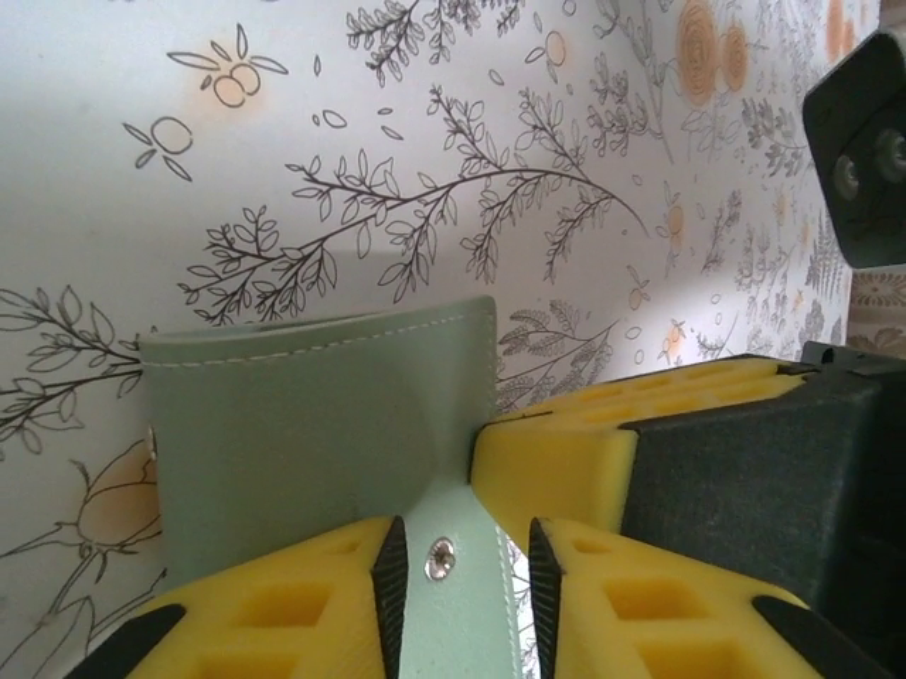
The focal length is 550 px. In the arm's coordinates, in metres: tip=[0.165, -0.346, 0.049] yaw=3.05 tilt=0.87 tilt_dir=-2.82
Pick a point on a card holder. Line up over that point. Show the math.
Card holder: pixel (312, 426)
Where the gripper would land: (403, 512)
Gap right in the picture ≈ -0.020 m
Gap up in the picture ≈ 0.021 m
Picture right, in the arm's axes = (cos(yaw), sin(yaw)) = (cos(3.05), sin(3.05)) = (-0.996, 0.091)
Picture up, in the arm's axes = (-sin(yaw), cos(yaw)) = (-0.091, -0.996)
Move = gap right × picture right + gap up × picture up = -0.020 × (-0.996, 0.091) + 0.021 × (-0.091, -0.996) = (0.018, -0.023) m
Goal = tip + move = (0.165, -0.346) + (0.018, -0.023) = (0.183, -0.369) m
Length of the move = √(0.018² + (-0.023)²) = 0.029 m
Lined up before the move (within 0.02 m)? 0.029 ≥ 0.02, so no
